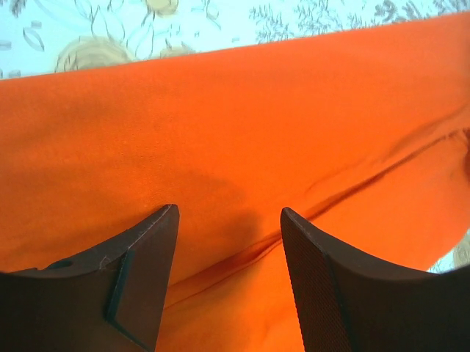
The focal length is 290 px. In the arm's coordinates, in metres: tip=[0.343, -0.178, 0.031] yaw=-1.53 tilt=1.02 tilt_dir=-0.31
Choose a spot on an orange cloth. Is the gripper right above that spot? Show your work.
Orange cloth: at (340, 127)
Going straight down, the gripper lands at: (215, 212)
Offset right in the picture ~ 0.095 m
Offset up in the picture ~ 0.056 m
Picture right, in the arm's axes = (cos(yaw), sin(yaw)) = (cos(-1.53), sin(-1.53)) = (0.041, -0.999)
Picture up, in the arm's axes = (-sin(yaw), cos(yaw)) = (0.999, 0.041)
Move = offset right * picture right + offset up * picture up = 0.095 * (0.041, -0.999) + 0.056 * (0.999, 0.041) = (0.060, -0.093) m
Goal = tip + move = (0.343, -0.178) + (0.060, -0.093) = (0.403, -0.271) m
Length of the move = sqrt(0.060**2 + (-0.093)**2) = 0.111 m
Lined up (within 0.02 m)? 0.111 >= 0.02, so no
